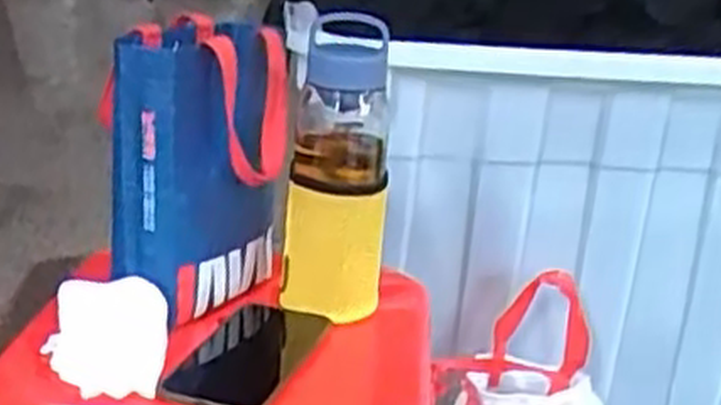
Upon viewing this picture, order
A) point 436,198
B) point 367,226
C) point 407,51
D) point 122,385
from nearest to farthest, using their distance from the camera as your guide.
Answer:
point 122,385, point 367,226, point 407,51, point 436,198

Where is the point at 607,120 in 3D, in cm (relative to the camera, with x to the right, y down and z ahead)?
(27.0, -9.0, 111.9)

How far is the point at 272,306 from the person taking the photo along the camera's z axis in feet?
2.60

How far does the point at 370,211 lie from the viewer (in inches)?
28.55

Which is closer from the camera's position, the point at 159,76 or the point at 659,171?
the point at 159,76

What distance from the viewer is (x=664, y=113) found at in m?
1.12

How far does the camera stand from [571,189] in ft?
3.92

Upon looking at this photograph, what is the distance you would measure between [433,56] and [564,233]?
0.32m

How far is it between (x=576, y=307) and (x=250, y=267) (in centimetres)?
47.7

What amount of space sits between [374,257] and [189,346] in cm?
15.2

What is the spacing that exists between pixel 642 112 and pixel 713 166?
11.9 cm

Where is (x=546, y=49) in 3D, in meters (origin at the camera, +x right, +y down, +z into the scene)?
(0.192, -0.158, 1.053)

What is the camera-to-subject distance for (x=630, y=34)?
3.970 feet

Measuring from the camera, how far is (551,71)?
42.40 inches

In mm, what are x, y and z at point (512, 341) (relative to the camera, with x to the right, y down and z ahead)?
(179, 165, 1184)

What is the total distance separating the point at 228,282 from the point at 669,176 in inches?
24.33

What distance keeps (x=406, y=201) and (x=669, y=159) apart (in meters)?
0.31

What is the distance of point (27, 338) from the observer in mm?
691

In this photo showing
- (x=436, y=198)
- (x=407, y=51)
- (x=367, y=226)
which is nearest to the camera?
(x=367, y=226)

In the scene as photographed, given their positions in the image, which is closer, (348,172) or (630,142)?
(348,172)

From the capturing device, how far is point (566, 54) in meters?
1.06

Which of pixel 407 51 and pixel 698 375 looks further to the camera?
pixel 698 375

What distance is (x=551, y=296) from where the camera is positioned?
1.13m
